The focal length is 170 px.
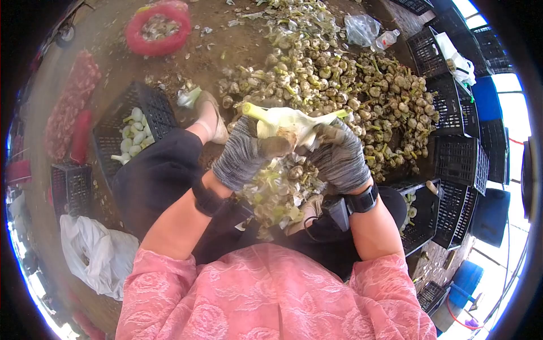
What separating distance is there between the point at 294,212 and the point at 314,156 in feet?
1.103

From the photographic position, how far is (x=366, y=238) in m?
0.259

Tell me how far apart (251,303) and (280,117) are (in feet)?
0.788

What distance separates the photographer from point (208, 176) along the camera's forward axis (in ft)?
0.768

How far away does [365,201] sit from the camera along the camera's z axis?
0.234m

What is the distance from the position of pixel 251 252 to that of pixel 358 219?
19.7 cm

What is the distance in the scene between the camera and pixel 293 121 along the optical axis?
0.681ft

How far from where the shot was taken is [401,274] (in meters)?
0.193

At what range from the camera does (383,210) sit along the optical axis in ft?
0.799

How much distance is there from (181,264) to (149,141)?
0.475 metres

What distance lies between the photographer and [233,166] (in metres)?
0.221

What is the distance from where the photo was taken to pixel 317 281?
0.233m

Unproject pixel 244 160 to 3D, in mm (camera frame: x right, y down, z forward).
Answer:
(-33, -23, 217)

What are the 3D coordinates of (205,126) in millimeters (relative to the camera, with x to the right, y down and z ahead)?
(-195, -159, 482)

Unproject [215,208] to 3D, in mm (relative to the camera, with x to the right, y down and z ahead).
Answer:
(-78, 42, 237)

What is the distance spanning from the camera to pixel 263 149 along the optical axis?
0.658 feet
